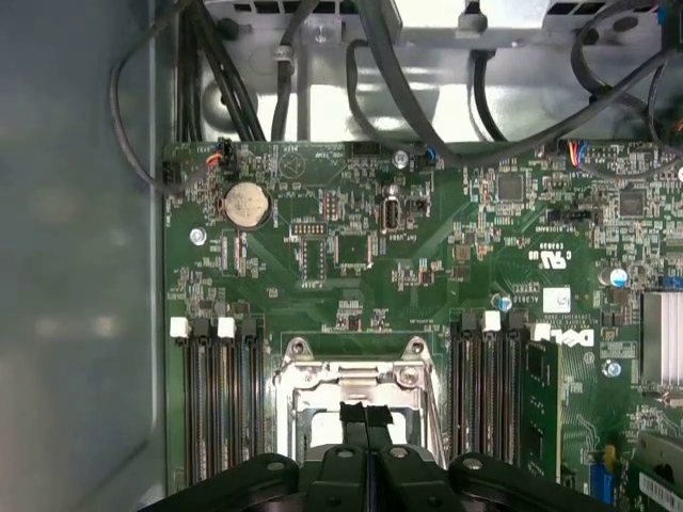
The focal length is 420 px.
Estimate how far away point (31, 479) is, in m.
0.117
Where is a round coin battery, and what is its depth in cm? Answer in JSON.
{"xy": [248, 204], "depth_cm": 19.3}
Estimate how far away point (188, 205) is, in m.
0.199
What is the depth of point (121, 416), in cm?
16.5
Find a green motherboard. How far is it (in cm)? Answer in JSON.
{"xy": [352, 266], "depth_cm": 20.0}
